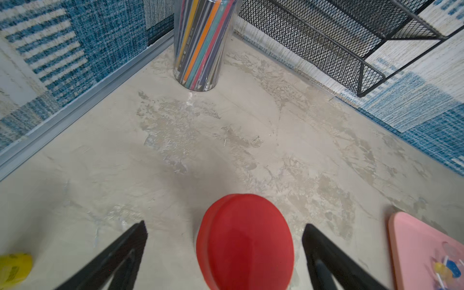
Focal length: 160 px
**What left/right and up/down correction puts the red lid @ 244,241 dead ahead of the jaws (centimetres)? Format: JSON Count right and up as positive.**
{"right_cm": 1.3, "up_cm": -1.7}

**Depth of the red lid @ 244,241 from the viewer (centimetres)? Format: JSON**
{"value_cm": 10.8}

